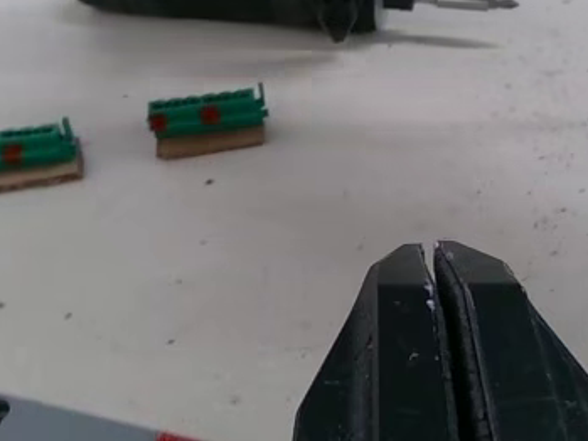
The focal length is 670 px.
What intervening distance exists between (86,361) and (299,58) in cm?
18.6

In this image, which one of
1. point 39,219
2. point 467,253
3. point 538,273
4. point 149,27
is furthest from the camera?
point 149,27

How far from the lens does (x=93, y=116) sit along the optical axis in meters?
0.311

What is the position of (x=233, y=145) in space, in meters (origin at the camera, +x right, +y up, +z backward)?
(-0.025, 0.032, -0.283)

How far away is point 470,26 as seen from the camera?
13.79 inches

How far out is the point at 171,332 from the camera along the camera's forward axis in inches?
8.59

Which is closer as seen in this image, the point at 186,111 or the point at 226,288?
the point at 226,288

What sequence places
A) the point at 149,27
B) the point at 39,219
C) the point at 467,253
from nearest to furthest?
the point at 467,253 → the point at 39,219 → the point at 149,27

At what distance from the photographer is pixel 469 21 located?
35.5 centimetres

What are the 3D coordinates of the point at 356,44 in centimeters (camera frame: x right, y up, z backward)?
(3.2, 9.1, -34.0)

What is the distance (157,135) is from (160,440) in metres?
0.173

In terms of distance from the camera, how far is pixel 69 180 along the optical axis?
0.278 meters

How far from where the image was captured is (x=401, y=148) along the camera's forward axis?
277 mm

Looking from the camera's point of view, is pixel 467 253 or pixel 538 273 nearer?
pixel 467 253

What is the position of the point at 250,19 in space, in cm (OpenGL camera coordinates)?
(-2.3, 10.7, -35.4)

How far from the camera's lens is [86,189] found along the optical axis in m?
0.274

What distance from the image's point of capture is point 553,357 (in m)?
0.065

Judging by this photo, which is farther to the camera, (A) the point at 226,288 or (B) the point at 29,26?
(B) the point at 29,26

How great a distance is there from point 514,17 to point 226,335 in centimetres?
25.2

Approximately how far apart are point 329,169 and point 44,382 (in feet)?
0.424

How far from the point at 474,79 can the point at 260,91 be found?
0.103 metres

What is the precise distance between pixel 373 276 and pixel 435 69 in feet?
0.851

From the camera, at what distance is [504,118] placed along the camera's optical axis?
0.288 meters
